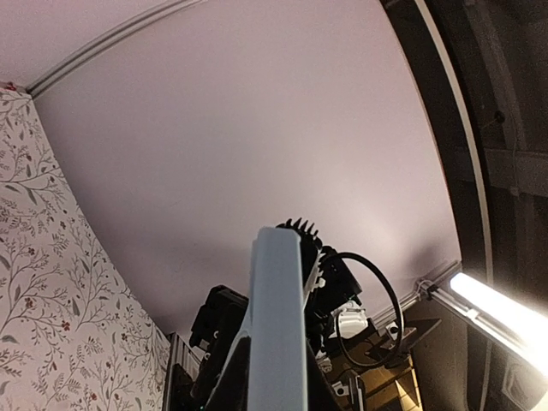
[request] Which is closer: the spot at (150, 139), the spot at (88, 276)?
[reply] spot at (88, 276)
[request] Find the distance between the spot at (463, 366) and the camera. Report lengths in millimetres. Leave out the unit.
[reply] 3108
[request] How far back from the lens is the spot at (44, 168) (millimetres)? Leave out the unit.
[reply] 465
[request] I'd like to know the distance between the spot at (150, 139) and the spot at (491, 39). Report lengths in millimetres. Leave out the unit.
[reply] 2331
[request] Estimate the camera's range to the spot at (179, 143). Report lengths in millimetres. Leave out the unit.
[reply] 631
